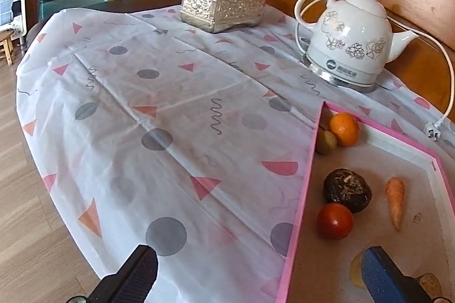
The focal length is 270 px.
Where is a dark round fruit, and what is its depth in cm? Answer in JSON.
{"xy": [346, 187], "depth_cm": 22.3}
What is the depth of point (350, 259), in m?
0.20
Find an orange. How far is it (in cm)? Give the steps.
Location: (343, 125)
Endpoints: (335, 114), (355, 144)
Apparent size = sqrt((355 - 335)^2 + (144 - 114)^2) = 36 px
Physical size ≈ 4.1 cm
Distance = focal length * physical size / apparent size = 270 * 4.1 / 36 = 30.8 cm
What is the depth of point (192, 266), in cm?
17.0
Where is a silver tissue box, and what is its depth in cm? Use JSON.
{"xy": [214, 5], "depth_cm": 44.3}
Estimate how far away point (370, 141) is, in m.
0.33
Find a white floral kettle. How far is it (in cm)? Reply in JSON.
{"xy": [353, 43], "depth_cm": 38.6}
